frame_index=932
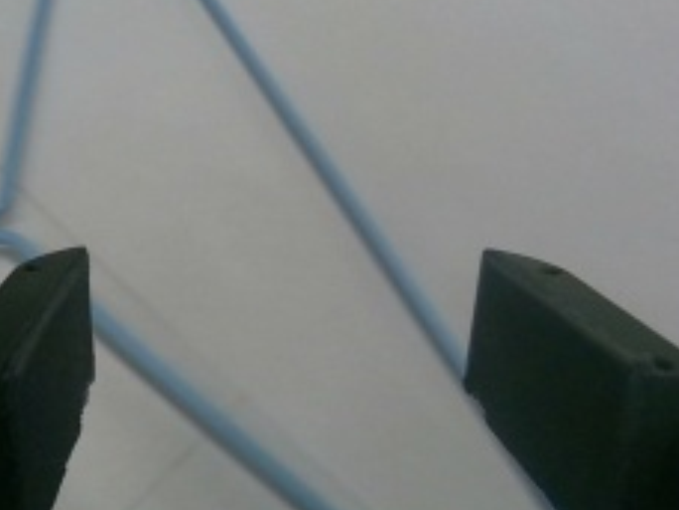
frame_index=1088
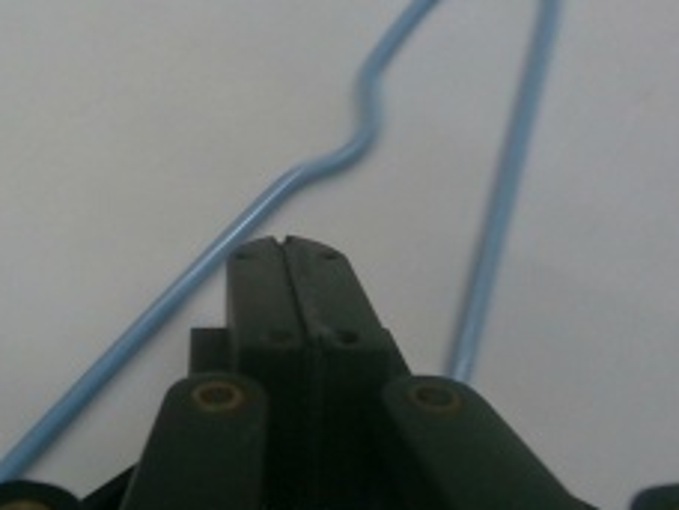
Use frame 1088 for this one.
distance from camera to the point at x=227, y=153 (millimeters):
164
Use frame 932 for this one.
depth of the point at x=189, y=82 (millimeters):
229
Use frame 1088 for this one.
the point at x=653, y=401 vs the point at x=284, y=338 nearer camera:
point at x=284, y=338
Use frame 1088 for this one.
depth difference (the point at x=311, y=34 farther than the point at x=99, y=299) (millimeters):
26
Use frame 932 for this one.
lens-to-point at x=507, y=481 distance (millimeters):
172
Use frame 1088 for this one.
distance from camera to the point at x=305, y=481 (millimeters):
75
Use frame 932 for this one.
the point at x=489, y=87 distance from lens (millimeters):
244
